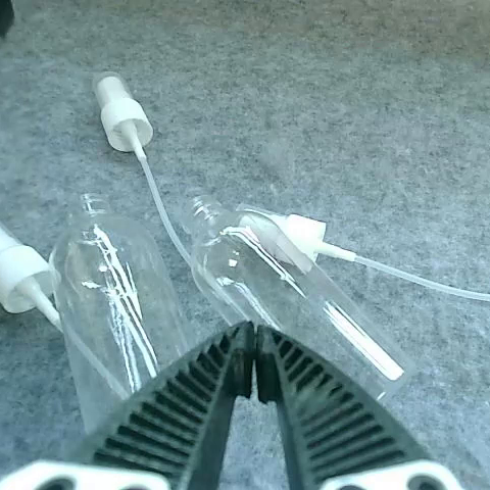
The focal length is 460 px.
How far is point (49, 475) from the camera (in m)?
0.069
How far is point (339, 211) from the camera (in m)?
0.237
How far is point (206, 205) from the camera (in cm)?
22.9
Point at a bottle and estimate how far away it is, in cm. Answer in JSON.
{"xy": [254, 276], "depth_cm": 20.9}
